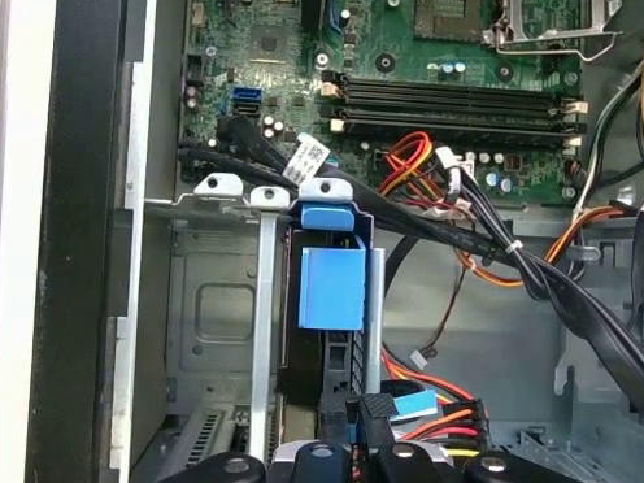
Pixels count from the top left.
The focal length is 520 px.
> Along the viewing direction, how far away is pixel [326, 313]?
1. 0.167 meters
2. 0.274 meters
1. 0.167 meters
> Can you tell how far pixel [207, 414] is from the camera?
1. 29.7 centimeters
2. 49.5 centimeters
1. 29.7 centimeters
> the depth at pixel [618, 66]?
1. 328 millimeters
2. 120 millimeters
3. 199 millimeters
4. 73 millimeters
1. 328 millimeters
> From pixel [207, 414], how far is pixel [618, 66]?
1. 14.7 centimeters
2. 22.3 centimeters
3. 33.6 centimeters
3. 33.6 centimeters
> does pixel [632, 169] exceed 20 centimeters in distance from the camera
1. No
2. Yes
2. Yes
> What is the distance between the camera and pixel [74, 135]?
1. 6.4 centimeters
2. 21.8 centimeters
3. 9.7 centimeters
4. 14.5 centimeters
4. 14.5 centimeters
